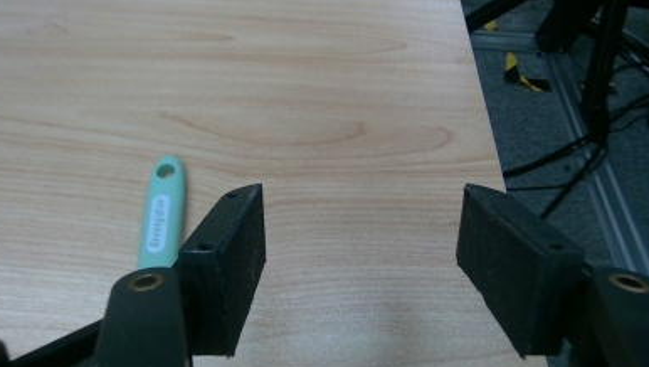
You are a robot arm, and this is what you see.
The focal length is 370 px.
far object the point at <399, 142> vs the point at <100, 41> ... The point at <100, 41>
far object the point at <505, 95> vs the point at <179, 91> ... The point at <505, 95>
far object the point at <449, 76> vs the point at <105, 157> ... The point at <449, 76>
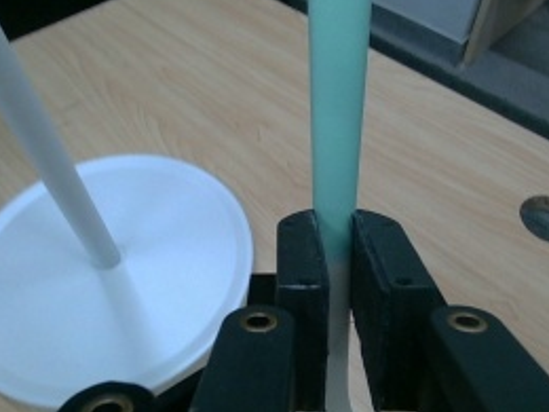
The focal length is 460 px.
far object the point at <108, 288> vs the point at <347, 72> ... The point at <108, 288>
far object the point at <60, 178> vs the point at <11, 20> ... The point at <11, 20>
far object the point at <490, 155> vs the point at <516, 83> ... The point at <516, 83>
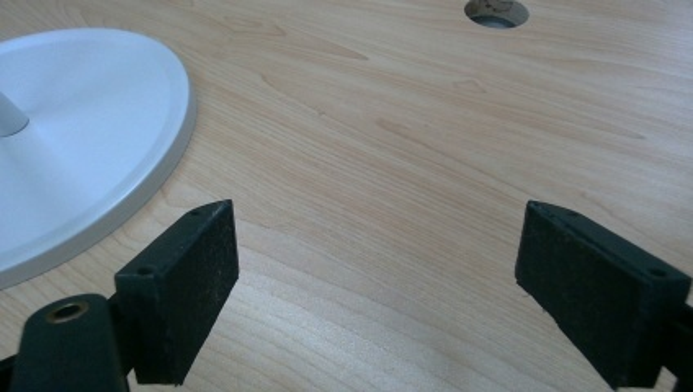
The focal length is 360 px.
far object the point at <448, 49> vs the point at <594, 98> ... The point at <448, 49>
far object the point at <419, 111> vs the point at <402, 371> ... The point at <419, 111>
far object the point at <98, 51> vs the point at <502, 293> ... The point at <98, 51>
